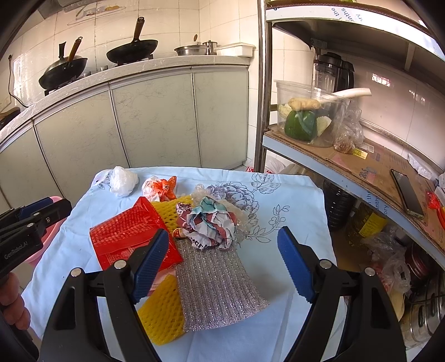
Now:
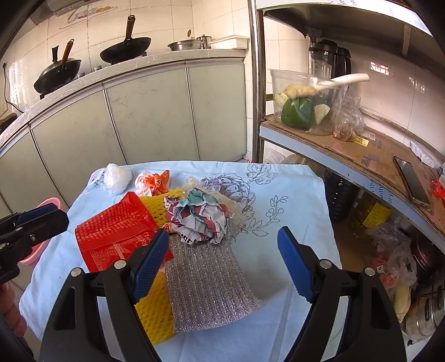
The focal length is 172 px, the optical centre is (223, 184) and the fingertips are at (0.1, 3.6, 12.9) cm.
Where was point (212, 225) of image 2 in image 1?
[223, 231]
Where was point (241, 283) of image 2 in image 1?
[248, 285]
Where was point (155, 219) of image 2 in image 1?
[166, 224]
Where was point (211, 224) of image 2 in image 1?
[222, 231]
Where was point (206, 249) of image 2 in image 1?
[215, 253]
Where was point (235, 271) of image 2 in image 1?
[242, 274]
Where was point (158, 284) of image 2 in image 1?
[169, 286]
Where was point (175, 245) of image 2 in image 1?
[184, 249]
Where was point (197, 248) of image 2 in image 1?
[206, 252]
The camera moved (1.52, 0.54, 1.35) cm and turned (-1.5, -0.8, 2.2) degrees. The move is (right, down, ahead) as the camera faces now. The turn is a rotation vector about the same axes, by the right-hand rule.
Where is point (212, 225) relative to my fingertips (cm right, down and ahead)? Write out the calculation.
Same point in image 1: (223, 231)
Lens distortion: small
Corrected for the turn = (223, 231) rotated by (1.5, 0.8, -2.2) degrees = (227, 226)
Disparity in x = 227 - 212 = 15 px
Pixels from centre = 227 - 223 = 4 px
Depth = (focal length * move right - pixels from centre * move ahead) / disparity = (172 * 1.52 - 4 * 1.35) / 15 = (261.44 - 5.4) / 15 = 256.04 / 15 = 17.1 cm
Right of the camera = (x - centre x) * depth / focal length = (212 - 223) * 17.1 / 172 = -1.1 cm
Down from the camera = (y - centre y) * depth / focal length = (225 - 184) * 17.1 / 172 = 4.1 cm
Offset = (right, down, depth) - fingertips = (-1.1, 4.1, 17.1) - (0.1, 3.6, 12.9) = (-1.2, 0.5, 4.2) cm
Between the fingers? no
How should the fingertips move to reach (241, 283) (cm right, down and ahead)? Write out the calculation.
Same point in image 1: (248, 285)
Lens distortion: too large to triangulate
Depth ~ 14.8 cm
Right of the camera ~ 1.8 cm
Down from the camera ~ 9.7 cm
Offset = (right, down, depth) - fingertips = (1.8, 9.7, 14.8) - (0.1, 3.6, 12.9) = (1.7, 6.1, 1.9) cm
Between the fingers? no
